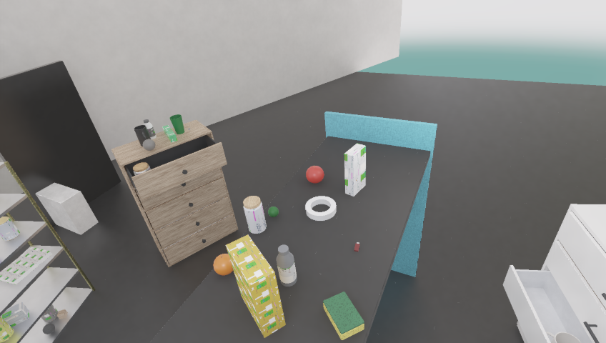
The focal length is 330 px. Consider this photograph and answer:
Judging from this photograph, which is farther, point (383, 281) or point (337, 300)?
point (383, 281)

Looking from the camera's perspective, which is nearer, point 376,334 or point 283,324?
point 283,324

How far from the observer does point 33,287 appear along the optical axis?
6.447 ft

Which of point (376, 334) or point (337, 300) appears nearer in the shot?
point (337, 300)

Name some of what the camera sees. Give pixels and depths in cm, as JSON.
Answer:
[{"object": "box", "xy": [256, 284], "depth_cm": 76.1}, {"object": "jar", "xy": [254, 214], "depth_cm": 113.7}, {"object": "bottle", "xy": [286, 266], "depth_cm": 94.5}]

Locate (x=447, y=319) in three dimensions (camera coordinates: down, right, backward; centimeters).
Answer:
(79.0, 77.4, -178.9)

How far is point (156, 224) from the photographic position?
207.7 cm

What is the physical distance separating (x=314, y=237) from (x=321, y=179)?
314 mm

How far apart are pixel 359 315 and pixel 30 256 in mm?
1953

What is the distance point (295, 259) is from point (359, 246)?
0.695 feet

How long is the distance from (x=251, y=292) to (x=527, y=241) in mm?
2120

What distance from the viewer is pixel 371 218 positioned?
1.21m

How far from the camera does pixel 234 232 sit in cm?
250.3

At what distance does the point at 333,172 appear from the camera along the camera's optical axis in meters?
1.47

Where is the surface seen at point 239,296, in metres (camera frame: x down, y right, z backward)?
(0.367, -0.185, -0.979)

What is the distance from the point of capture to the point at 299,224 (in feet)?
3.98

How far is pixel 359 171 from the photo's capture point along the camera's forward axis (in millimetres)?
1286

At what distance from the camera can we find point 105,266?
2.34 meters
